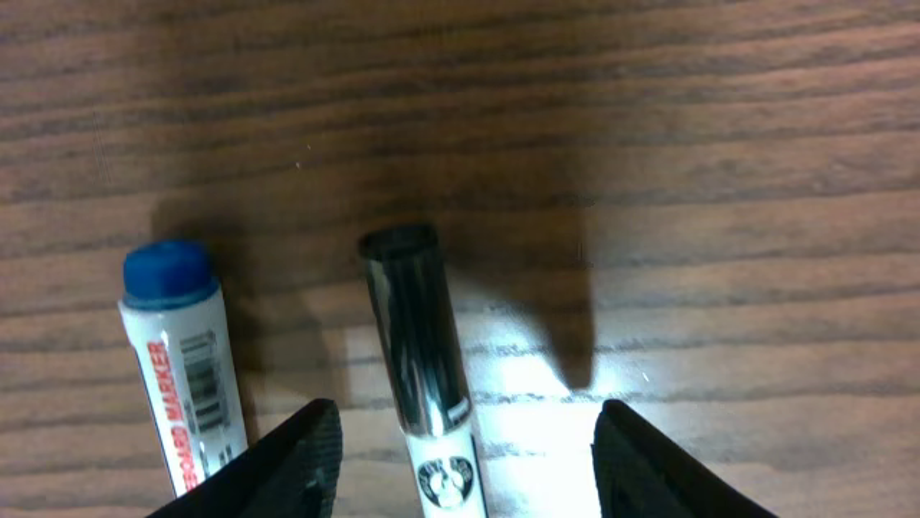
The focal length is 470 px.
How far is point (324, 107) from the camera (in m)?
0.081
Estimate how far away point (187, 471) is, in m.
0.089
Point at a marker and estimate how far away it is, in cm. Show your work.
Location: (400, 252)
Opposite edges: (391, 383), (461, 367)
Size in pixels = sqrt((461 - 391)**2 + (383 - 367)**2) = 72 px
Real size ~ 1.3 cm
Distance = focal length * real size / size in pixels = 470 * 1.3 / 72 = 8.5 cm
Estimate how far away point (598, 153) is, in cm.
8.5
